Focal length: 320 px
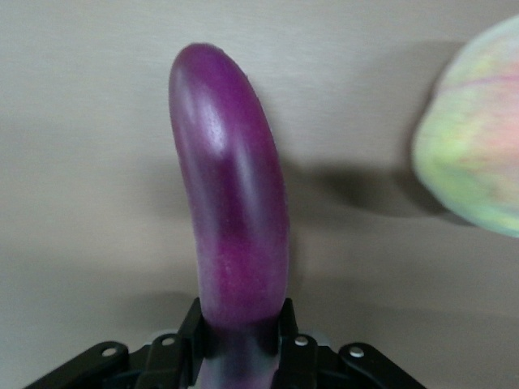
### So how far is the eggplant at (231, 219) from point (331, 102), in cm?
roughly 7.7 centimetres

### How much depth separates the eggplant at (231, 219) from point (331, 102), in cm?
roughly 3.9 centimetres

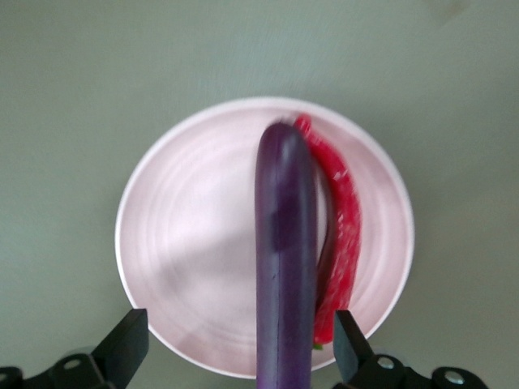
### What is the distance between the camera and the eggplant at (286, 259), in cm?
roughly 17.8 centimetres

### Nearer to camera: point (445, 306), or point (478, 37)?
point (478, 37)

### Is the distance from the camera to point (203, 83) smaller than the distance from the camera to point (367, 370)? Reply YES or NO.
NO

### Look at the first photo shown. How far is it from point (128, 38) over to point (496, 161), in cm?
roughly 15.5 centimetres

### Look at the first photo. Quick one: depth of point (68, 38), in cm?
roughly 14.5 centimetres

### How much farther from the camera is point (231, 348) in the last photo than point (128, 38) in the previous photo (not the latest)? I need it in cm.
9.5 centimetres

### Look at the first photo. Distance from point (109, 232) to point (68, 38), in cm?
roughly 9.5 centimetres

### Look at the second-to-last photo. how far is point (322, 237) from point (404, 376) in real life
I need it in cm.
roughly 7.3 centimetres

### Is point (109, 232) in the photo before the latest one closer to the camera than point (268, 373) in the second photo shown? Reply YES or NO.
YES

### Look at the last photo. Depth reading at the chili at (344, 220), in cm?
roughly 21.0 centimetres

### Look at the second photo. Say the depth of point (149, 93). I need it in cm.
roughly 21.0 centimetres

